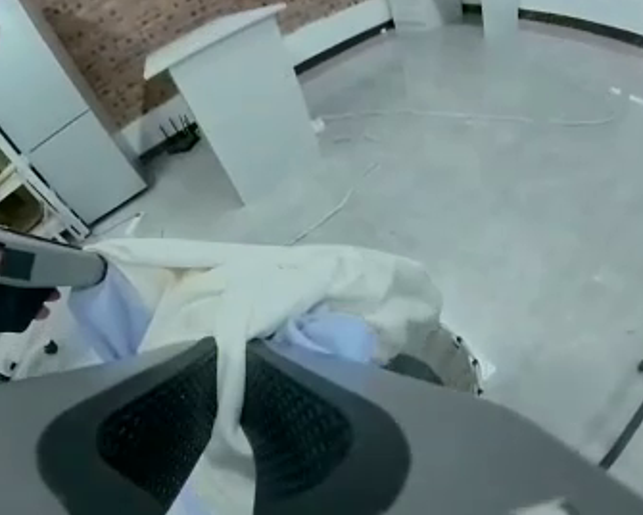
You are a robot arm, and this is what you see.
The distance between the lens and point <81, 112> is 43.2 in.
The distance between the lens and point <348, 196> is 47.4 in.
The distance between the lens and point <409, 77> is 67.0 in.
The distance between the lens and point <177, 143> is 76.2 in.
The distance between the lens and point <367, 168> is 50.5 in.
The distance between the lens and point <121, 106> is 64.3 in.
